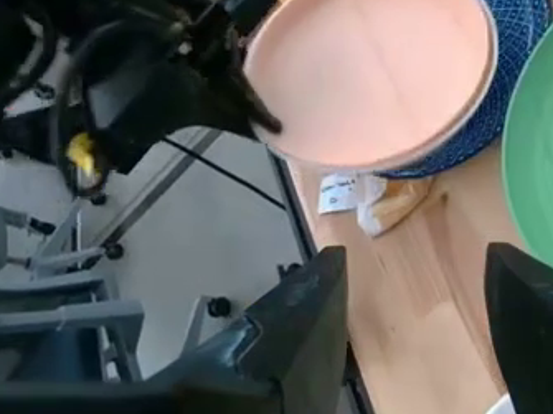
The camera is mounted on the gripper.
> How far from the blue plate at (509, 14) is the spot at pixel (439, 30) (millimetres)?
approx. 60 mm
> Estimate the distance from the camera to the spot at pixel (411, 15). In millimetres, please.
approx. 384 mm
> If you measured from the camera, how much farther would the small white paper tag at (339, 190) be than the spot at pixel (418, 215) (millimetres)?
approx. 75 mm
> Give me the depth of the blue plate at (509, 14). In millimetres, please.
approx. 370 mm
